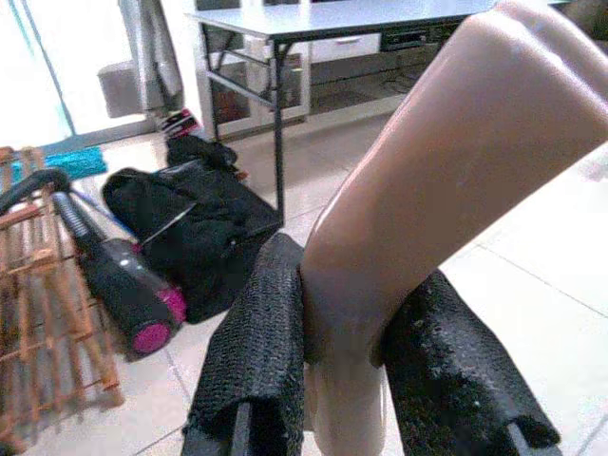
<question>Report the depth value at point (417, 313). Answer in mm. Just the number.</question>
<answer>66</answer>
<question>Depth to point (175, 346), please. Answer in mm. Just the number.</question>
<answer>974</answer>
<question>How far is point (65, 376) from where the picture was taken in mm? Just the number.</question>
<answer>909</answer>
<question>Let me check the distance from point (417, 313) to point (66, 192). Answer in mm. Just the number.</question>
<answer>1014</answer>
